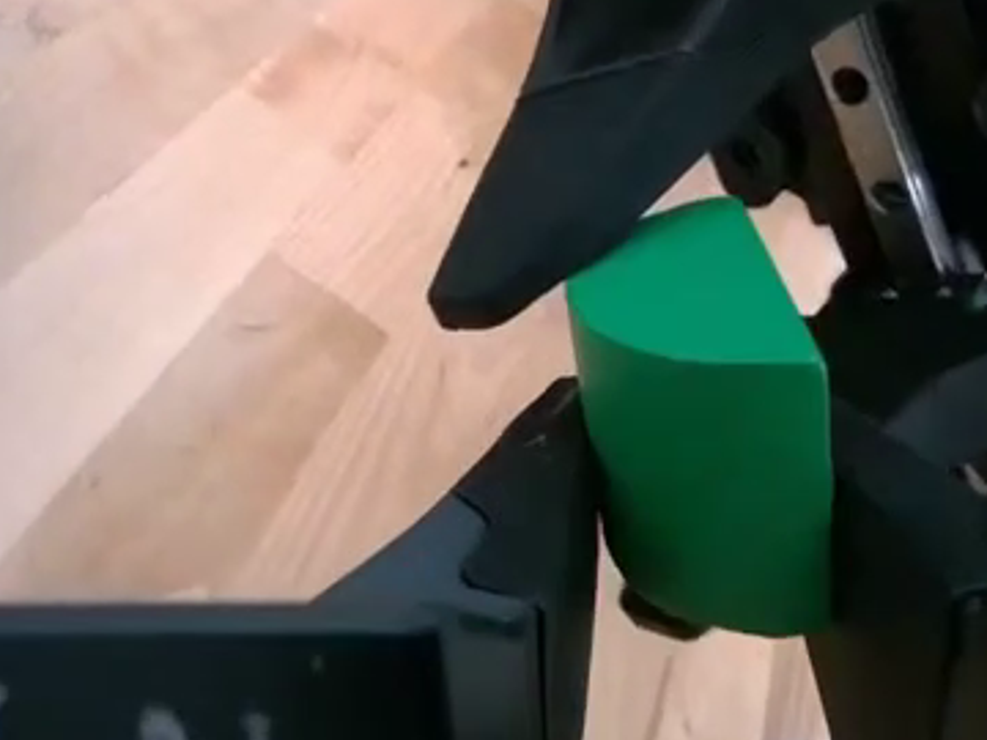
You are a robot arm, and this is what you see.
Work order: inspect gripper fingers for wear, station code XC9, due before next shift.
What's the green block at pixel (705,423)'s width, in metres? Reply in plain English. Around 0.023 metres, I'd say.
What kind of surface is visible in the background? A light wooden surface
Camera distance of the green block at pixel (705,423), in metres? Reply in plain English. I'd say 0.082 metres.
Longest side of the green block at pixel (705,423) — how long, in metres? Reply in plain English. Roughly 0.048 metres.
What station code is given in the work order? XC9
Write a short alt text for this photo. A green block with a curved side is held among black gripper fingers above a wooden surface.
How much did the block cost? The photo can't show that
